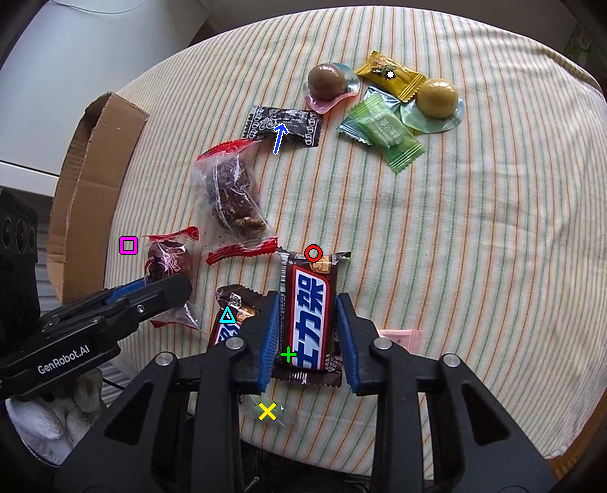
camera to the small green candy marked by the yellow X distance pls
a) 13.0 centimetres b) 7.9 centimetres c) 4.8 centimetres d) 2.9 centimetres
a)

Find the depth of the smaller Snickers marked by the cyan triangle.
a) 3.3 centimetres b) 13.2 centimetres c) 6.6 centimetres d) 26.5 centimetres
b)

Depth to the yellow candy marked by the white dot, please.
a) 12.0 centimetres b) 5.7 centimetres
a)

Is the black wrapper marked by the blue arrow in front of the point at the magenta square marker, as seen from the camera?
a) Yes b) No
a)

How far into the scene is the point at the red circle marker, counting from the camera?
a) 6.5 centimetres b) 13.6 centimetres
b)

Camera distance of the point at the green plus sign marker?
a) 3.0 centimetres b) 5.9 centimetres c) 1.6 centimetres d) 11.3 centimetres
d)

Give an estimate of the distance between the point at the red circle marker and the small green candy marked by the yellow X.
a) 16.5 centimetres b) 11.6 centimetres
b)

